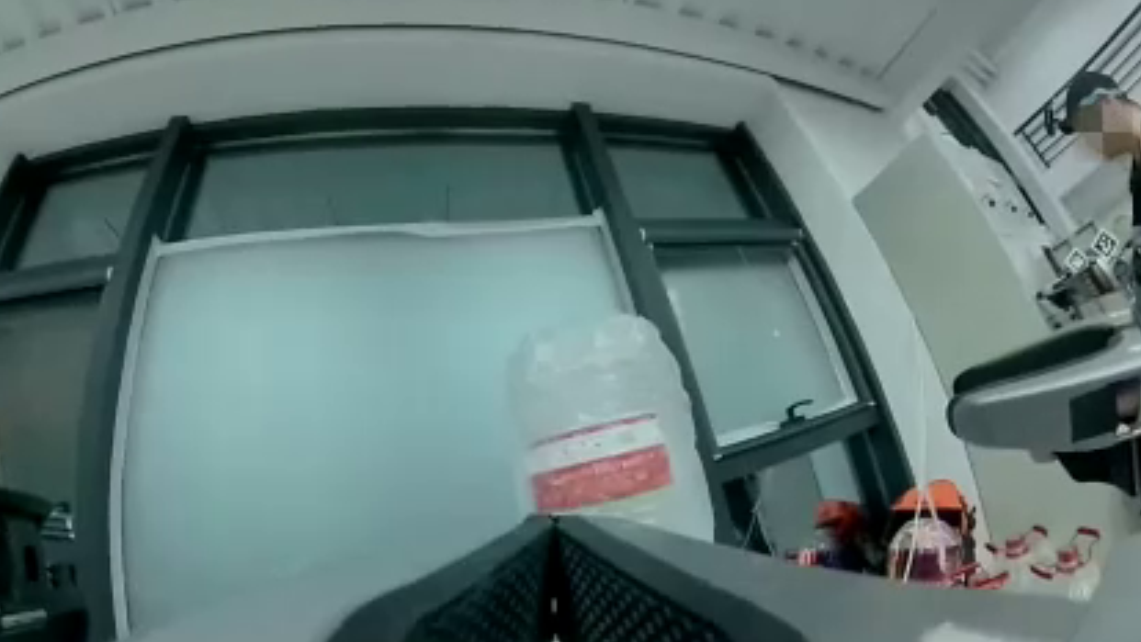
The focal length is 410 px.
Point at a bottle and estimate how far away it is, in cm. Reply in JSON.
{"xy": [599, 422], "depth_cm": 52.5}
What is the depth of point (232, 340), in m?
1.070
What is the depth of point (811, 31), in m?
1.751
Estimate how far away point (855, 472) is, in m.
1.423
